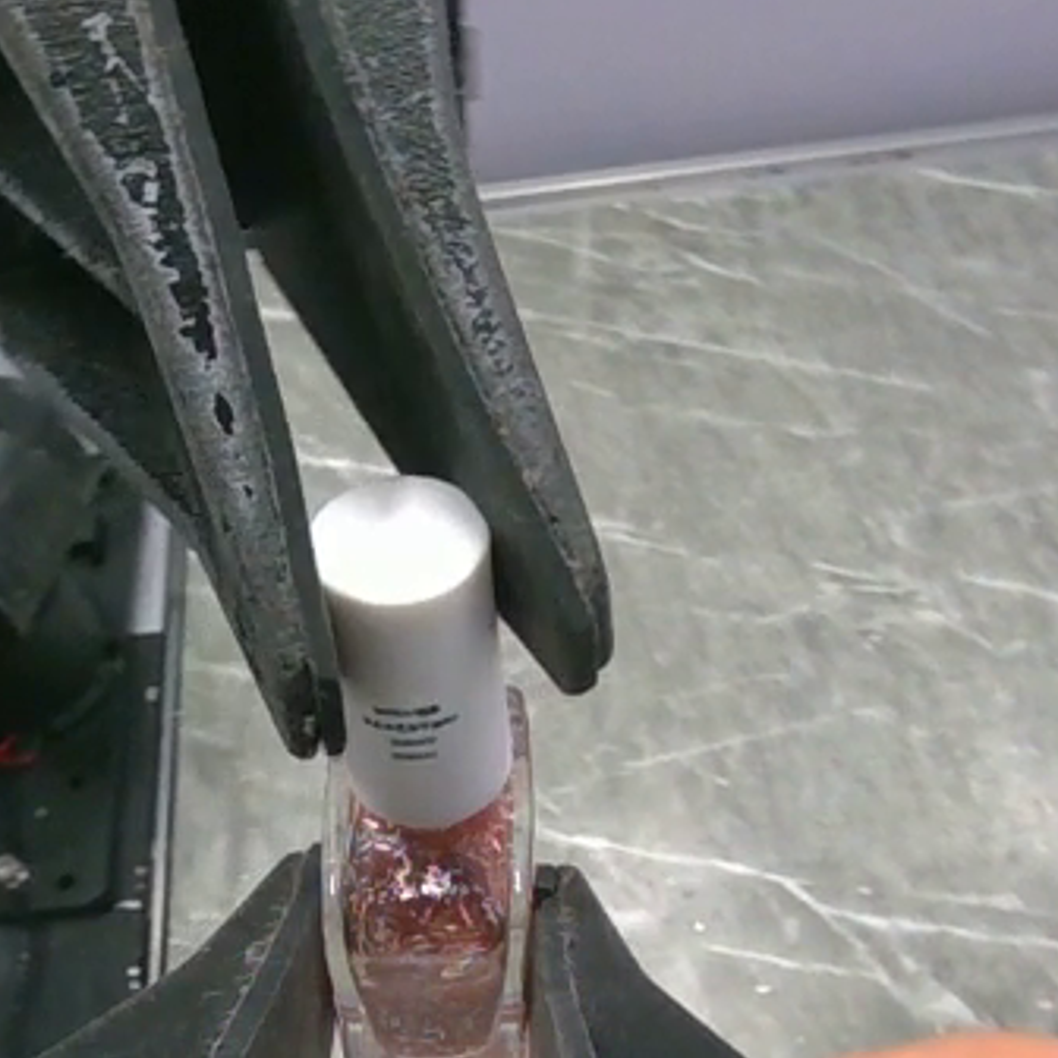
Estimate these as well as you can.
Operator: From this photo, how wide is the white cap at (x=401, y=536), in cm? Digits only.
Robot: 1.3
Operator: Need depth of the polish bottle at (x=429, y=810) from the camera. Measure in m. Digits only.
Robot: 0.126
